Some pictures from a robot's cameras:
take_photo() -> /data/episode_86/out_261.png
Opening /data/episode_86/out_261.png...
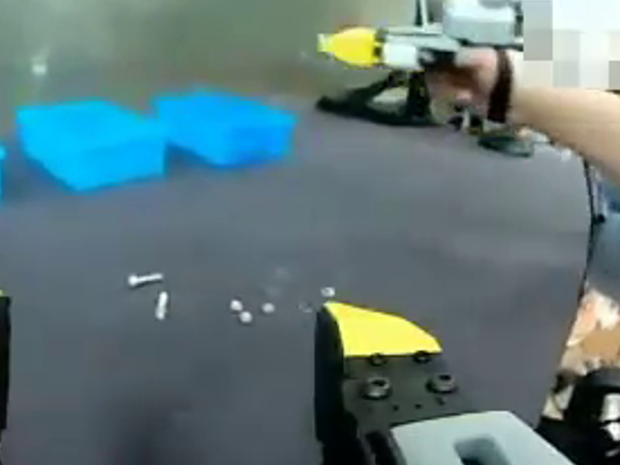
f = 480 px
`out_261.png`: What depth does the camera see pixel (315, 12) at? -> 103.1 centimeters.
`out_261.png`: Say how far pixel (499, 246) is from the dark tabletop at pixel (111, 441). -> 36.8 centimeters.
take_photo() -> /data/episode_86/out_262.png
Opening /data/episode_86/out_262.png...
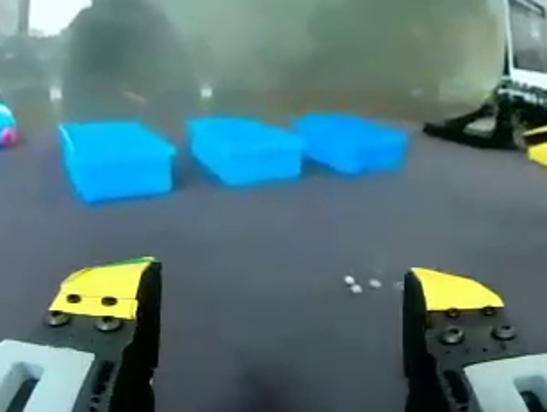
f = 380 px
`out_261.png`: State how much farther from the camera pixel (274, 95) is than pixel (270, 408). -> 77.1 centimeters.
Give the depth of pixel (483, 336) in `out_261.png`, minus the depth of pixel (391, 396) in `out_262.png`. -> 11.7 centimeters.
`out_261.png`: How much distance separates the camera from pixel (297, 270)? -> 35.5 centimeters.
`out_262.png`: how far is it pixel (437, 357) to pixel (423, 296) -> 2.5 centimeters.
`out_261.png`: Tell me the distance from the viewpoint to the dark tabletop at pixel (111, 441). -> 18.7 centimeters.
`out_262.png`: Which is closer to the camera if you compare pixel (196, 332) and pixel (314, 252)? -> Pixel (196, 332).
